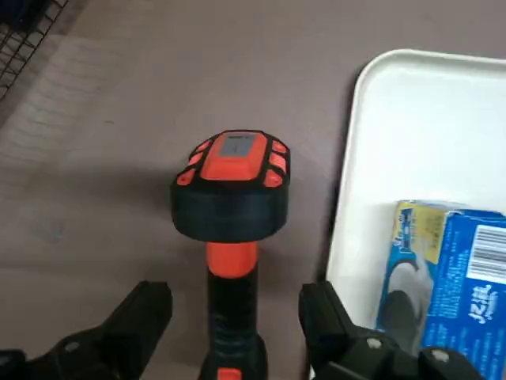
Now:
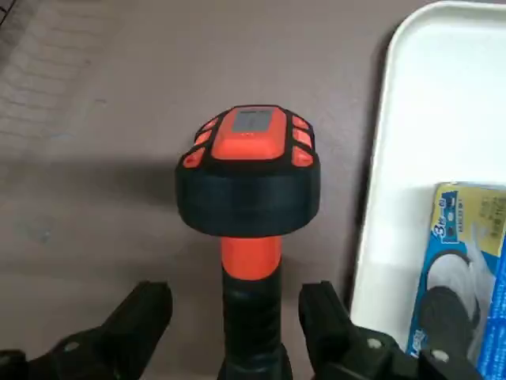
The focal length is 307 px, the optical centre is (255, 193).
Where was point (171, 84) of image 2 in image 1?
[171, 109]
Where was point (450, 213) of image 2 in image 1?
[406, 227]
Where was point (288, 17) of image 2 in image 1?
[272, 56]
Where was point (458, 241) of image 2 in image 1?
[411, 251]
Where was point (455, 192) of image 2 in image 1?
[411, 209]
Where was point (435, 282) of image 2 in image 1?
[394, 286]
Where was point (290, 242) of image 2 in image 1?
[270, 249]
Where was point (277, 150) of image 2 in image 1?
[254, 172]
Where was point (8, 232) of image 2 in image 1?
[25, 233]
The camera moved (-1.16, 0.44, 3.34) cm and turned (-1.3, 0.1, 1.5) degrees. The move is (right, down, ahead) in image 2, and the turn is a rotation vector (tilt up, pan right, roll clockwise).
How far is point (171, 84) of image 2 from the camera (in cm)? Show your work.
Same point in image 1: (171, 109)
Lens distortion: small
With the camera's turn undone = (171, 109) rotated by (1.3, -0.1, -1.5) degrees = (168, 104)
Parallax in y = 104 - 84 = 20 px
Pixels from centre = 104 - 193 = -89 px
Depth = (focal length * move down - pixels from centre * move ahead) / parallax = (307 * 0.44 - (-89) * 3.34) / 20 = (135.08 - (-297.26)) / 20 = 432.34 / 20 = 21.6 cm
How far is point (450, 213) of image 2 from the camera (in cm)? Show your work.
Same point in image 1: (406, 227)
Lens distortion: small
With the camera's turn undone = (406, 227) rotated by (1.3, -0.1, -1.5) degrees = (406, 216)
Parallax in x = 406 - 450 = -44 px
Pixels from centre = 406 - 255 = 151 px
Depth = (focal length * move right - pixels from centre * move ahead) / parallax = (307 * (-1.16) - 151 * 3.34) / (-44) = (-356.12 - 504.34) / (-44) = -860.46 / (-44) = 19.6 cm
